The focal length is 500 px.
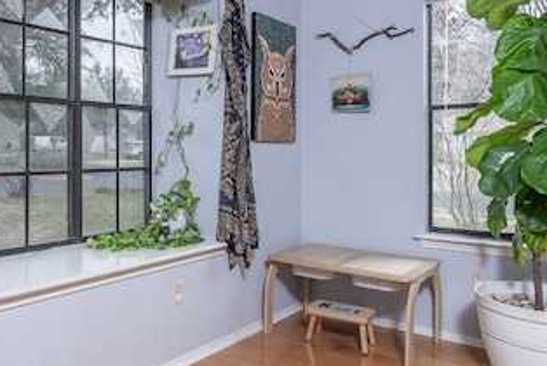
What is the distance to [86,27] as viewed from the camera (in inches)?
101

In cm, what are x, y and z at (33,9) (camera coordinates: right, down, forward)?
(-119, -87, 229)

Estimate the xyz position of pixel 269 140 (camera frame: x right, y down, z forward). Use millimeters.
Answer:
(-47, -283, 3329)

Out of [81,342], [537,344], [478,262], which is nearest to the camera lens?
[81,342]

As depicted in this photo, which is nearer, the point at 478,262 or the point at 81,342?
the point at 81,342

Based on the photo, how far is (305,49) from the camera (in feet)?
12.2

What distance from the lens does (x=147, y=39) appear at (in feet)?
9.84

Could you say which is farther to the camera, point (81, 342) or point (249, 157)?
point (249, 157)

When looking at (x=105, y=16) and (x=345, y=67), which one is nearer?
(x=105, y=16)

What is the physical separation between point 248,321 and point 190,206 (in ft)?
2.79

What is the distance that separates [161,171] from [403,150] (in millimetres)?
1578

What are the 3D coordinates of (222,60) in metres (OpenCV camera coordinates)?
(-0.31, -0.72, 2.91)

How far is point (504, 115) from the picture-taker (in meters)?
2.37

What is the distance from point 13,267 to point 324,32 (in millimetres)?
2619

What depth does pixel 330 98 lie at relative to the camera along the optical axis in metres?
3.68

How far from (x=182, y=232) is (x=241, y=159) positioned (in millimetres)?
546

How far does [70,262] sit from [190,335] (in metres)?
0.84

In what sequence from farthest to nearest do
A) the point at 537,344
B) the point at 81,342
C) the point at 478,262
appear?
the point at 478,262 > the point at 537,344 > the point at 81,342

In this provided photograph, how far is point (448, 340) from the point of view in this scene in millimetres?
3430

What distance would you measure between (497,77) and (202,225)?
1.70m

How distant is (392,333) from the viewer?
3.51 meters

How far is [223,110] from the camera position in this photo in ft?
9.68

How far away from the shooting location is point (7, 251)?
7.38ft
